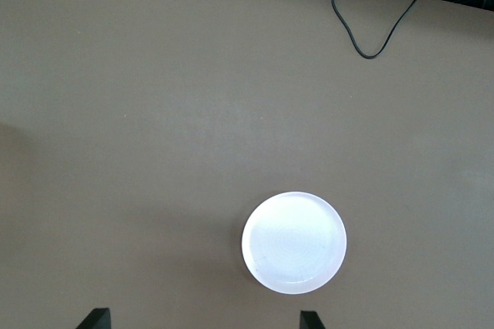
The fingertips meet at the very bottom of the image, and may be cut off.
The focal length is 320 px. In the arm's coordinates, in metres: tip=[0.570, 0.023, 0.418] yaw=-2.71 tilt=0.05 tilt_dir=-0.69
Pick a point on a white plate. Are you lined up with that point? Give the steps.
White plate: at (295, 232)
Spot straight below the gripper: (226, 216)
Gap right in the picture: about 0.124 m
Gap up in the picture: about -0.030 m
Picture right, in the arm's axes = (cos(yaw), sin(yaw)) = (cos(-2.71), sin(-2.71)) = (-0.908, -0.418)
Picture up, in the arm's axes = (-sin(yaw), cos(yaw)) = (0.418, -0.908)
Move = gap right * picture right + gap up * picture up = 0.124 * (-0.908, -0.418) + (-0.030) * (0.418, -0.908) = (-0.125, -0.025) m
New position = tip + move = (0.570, 0.023) + (-0.125, -0.025) = (0.445, -0.002) m
Distance to move = sqrt((-0.125)^2 + (-0.025)^2) = 0.127 m
Lined up (within 0.02 m)? 0.127 >= 0.02, so no
